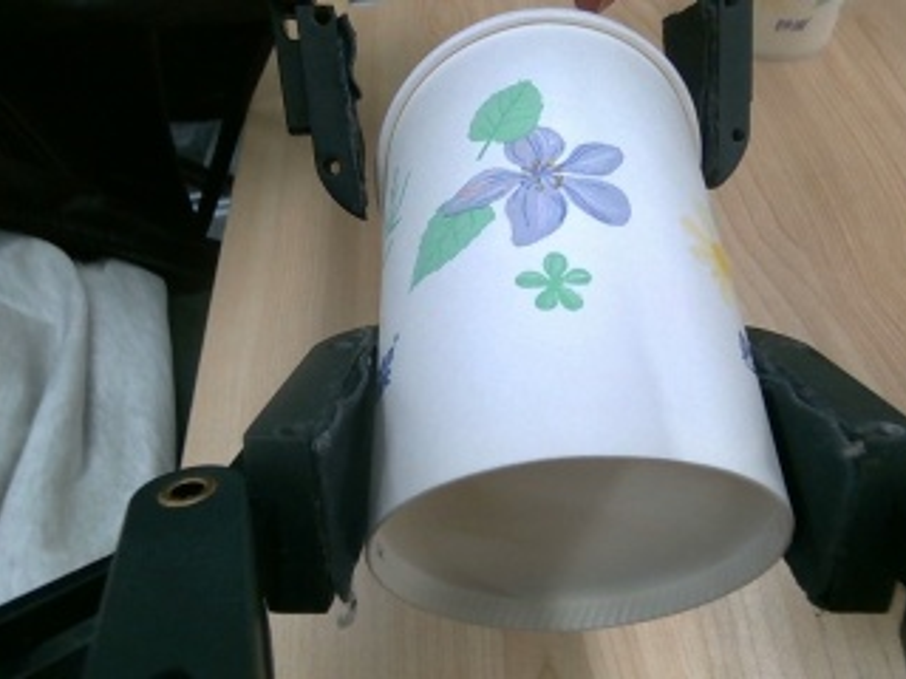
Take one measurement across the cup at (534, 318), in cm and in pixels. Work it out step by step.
Real size ≈ 4.9 cm
Edge pixels: (380, 315), (742, 323)
Size in pixels = √((742 − 380)² + (323 − 315)²) = 362 px
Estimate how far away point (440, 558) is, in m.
0.078
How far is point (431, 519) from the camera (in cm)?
7.1
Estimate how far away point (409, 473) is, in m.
0.069
